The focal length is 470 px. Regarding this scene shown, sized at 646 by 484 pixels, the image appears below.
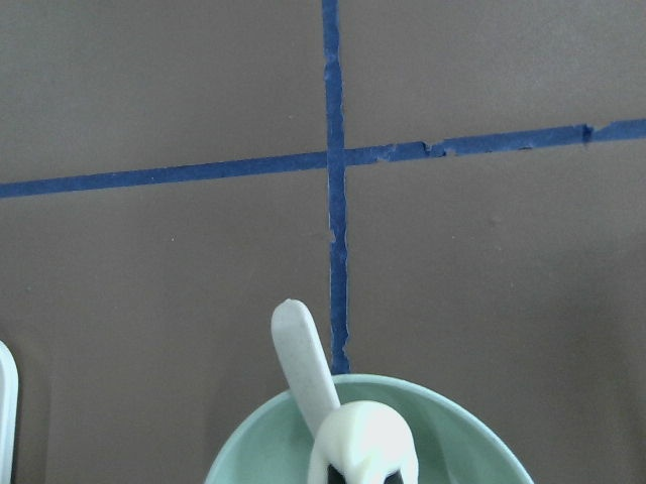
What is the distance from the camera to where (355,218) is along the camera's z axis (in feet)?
0.827

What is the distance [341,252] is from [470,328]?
0.248 feet

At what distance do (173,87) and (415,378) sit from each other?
0.225 meters

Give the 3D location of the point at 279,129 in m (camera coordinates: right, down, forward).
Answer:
(-0.026, -0.065, 0.271)

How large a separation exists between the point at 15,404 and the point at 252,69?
0.245 m

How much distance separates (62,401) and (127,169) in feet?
0.471

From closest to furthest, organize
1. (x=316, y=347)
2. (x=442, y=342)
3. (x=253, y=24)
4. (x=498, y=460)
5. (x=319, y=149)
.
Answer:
(x=498, y=460)
(x=316, y=347)
(x=442, y=342)
(x=319, y=149)
(x=253, y=24)

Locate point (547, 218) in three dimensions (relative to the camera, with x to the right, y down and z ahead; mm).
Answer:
(110, -11, 230)

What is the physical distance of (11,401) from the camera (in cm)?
27.3

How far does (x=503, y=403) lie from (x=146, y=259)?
20.8 cm

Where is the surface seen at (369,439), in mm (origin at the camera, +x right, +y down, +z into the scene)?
(14, 61, 143)

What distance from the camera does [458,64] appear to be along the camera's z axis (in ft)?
0.833

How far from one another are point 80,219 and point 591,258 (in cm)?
29.0

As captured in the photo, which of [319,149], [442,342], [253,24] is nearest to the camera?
[442,342]

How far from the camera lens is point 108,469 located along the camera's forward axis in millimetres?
259

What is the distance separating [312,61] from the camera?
274 mm

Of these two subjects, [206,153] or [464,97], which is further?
[206,153]

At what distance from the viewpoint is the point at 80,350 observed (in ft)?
0.907

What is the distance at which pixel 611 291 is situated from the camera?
218mm

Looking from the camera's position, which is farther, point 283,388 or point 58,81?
point 58,81

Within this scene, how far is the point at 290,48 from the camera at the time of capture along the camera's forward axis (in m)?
0.279

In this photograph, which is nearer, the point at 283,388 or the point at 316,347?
the point at 316,347

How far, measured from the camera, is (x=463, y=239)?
0.778ft
